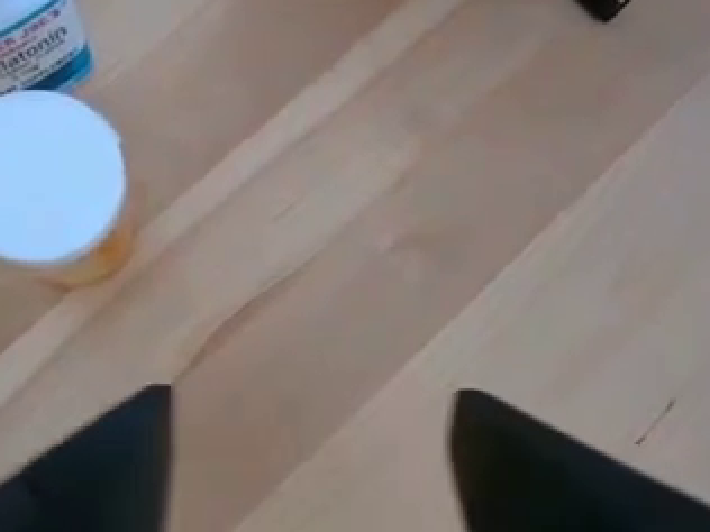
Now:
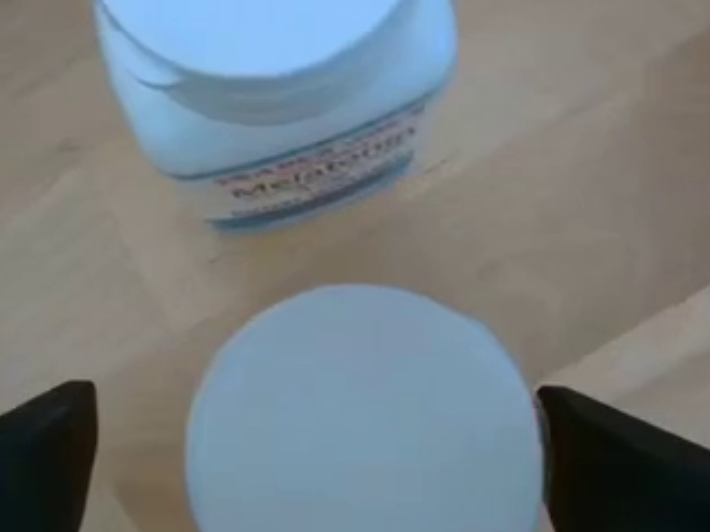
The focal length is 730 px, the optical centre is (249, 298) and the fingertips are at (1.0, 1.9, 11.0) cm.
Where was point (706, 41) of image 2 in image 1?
out of view
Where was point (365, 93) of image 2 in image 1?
out of view
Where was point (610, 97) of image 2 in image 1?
[207, 10]
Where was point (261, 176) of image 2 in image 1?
out of view
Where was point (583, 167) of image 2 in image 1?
[198, 53]
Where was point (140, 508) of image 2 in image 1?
out of view
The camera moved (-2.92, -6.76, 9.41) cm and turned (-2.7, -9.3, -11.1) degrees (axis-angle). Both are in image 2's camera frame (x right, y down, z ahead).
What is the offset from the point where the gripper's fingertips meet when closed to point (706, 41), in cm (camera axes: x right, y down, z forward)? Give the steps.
In image 1: out of view, so can't triangulate
Depth by eye ≈ 15.2 cm
Right of the camera ≈ 9.7 cm
Down from the camera ≈ -5.4 cm
Offset = (right, down, depth) - fingertips = (9.7, -5.4, 15.2) - (1.0, 1.9, 11.0) = (8.7, -7.3, 4.2) cm
If I closed now, would that point be between the fingertips? no
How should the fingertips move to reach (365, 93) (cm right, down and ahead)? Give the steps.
In image 1: out of view, so can't triangulate
Depth by eye ≈ 9.7 cm
Right of the camera = (x - centre x) · depth / focal length = (365 - 249) · 9.7 / 730 = 1.5 cm
Down from the camera = (y - centre y) · depth / focal length = (93 - 298) · 9.7 / 730 = -2.7 cm
Offset = (right, down, depth) - fingertips = (1.5, -2.7, 9.7) - (1.0, 1.9, 11.0) = (0.5, -4.6, -1.3) cm
If I closed now, would that point be between the fingertips? no
